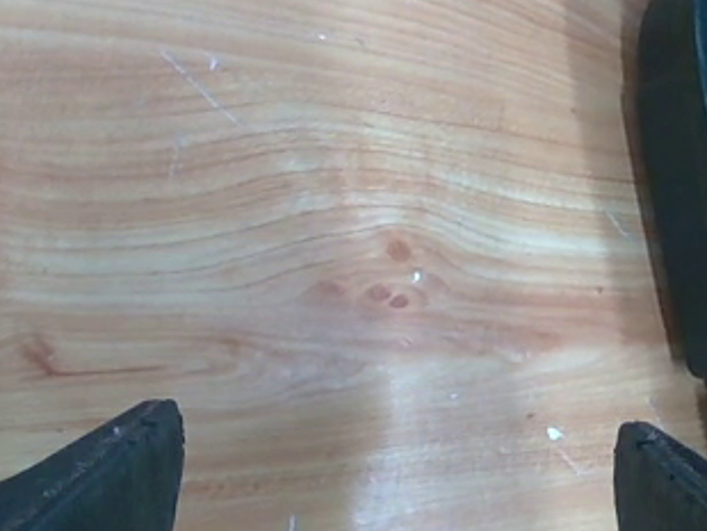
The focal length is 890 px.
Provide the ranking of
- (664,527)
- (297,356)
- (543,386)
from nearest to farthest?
(664,527)
(297,356)
(543,386)

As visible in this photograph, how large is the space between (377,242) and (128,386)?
0.06 metres

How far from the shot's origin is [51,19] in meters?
0.18

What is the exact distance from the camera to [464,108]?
0.691 ft

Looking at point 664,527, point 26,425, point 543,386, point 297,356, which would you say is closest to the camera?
point 664,527

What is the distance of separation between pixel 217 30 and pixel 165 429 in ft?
0.30

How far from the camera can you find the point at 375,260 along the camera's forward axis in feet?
0.65

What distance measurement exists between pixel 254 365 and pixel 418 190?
0.06 m

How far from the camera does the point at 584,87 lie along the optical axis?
22.4 centimetres

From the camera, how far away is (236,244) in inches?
7.39

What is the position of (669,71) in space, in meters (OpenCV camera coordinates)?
(0.073, -0.045, 0.205)

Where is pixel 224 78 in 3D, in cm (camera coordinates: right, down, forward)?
(-2.7, -3.9, 19.1)

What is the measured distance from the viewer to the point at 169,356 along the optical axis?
180 mm

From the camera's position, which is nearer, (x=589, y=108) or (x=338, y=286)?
(x=338, y=286)

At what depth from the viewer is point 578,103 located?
8.75 inches

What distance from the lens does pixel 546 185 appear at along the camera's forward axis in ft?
0.71

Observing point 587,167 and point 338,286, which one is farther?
point 587,167

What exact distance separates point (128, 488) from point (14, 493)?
22mm

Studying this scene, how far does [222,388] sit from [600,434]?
95mm

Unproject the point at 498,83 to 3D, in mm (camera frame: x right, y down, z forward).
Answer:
(35, -43, 215)

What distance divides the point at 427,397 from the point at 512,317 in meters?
0.03

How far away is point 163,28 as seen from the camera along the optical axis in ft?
0.61

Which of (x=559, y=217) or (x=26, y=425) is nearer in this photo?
(x=26, y=425)
